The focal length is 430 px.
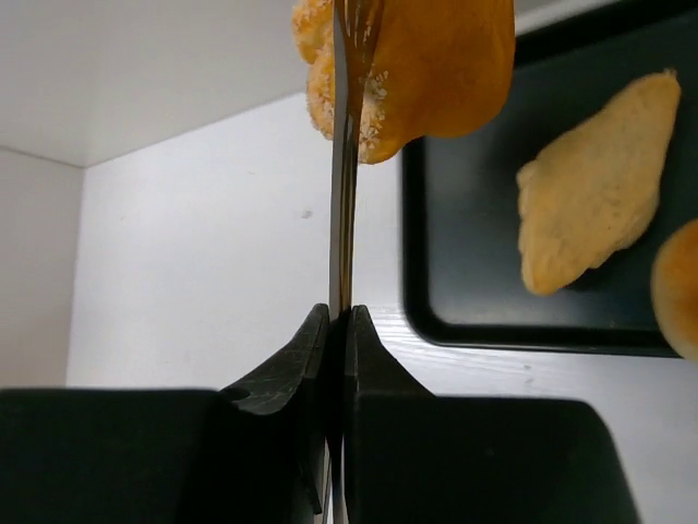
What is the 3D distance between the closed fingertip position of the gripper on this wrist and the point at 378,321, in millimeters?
261

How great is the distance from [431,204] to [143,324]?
489mm

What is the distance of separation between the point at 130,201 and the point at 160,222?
0.108 metres

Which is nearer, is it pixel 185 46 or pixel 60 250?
pixel 185 46

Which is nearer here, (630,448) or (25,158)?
(630,448)

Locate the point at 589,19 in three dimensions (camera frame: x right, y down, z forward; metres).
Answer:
(0.171, -0.178, 0.314)

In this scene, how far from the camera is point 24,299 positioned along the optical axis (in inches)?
28.53

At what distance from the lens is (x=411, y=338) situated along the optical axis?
1.259ft

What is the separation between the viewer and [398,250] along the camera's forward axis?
0.401 meters

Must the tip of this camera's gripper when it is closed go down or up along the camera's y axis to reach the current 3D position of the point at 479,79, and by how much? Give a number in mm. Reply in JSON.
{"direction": "up", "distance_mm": 106}

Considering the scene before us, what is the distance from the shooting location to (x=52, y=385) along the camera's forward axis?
0.754 m

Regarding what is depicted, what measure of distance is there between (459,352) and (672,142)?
0.214m

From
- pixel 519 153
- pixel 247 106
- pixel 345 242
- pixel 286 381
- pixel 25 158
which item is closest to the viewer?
pixel 286 381

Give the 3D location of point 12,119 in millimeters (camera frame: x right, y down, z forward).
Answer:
(-478, -192, 585)

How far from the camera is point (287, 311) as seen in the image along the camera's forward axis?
0.475 m

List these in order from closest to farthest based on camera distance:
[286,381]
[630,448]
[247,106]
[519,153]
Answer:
[286,381] → [630,448] → [519,153] → [247,106]

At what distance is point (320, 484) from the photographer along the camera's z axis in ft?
0.287

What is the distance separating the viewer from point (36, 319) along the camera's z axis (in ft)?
2.425

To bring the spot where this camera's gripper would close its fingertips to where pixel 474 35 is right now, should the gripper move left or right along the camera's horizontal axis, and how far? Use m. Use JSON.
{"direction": "right", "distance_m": 0.058}

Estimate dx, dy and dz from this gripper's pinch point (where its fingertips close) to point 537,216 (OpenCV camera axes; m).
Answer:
(0.124, -0.047, 0.132)

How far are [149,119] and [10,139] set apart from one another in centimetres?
27.1

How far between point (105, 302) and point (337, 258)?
72.2 centimetres

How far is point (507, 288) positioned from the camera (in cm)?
33.7

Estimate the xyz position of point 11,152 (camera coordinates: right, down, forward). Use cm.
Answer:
(-58.6, -18.0, 71.4)

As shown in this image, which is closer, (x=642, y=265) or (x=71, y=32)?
(x=642, y=265)

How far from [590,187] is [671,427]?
16.2cm

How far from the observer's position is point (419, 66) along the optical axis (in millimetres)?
186
